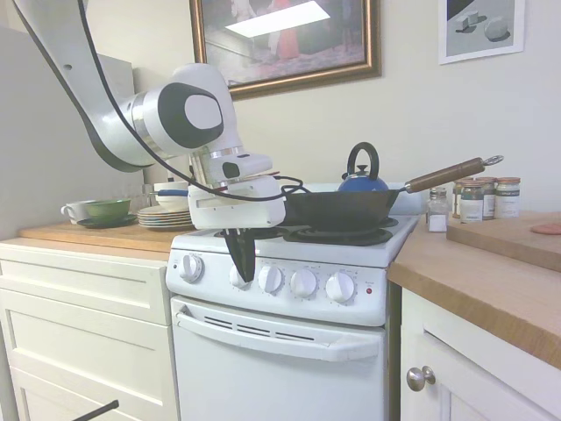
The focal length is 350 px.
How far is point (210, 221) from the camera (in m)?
0.594
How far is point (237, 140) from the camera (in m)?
0.540
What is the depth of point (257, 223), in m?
0.521
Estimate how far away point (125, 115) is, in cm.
45.0
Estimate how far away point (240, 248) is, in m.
0.575
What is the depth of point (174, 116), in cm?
42.5
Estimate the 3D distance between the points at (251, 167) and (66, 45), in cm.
27.0
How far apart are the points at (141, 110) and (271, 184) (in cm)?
19.9
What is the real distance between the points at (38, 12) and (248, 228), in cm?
37.6
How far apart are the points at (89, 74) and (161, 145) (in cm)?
13.8
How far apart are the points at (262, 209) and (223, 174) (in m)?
0.079
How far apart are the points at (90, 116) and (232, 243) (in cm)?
27.8
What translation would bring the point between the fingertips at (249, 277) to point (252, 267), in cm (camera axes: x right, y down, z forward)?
0.5, -1.8, -1.1
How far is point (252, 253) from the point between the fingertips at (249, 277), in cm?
4.6
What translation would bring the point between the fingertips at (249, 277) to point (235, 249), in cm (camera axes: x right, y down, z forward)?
-2.2, -5.0, -1.5
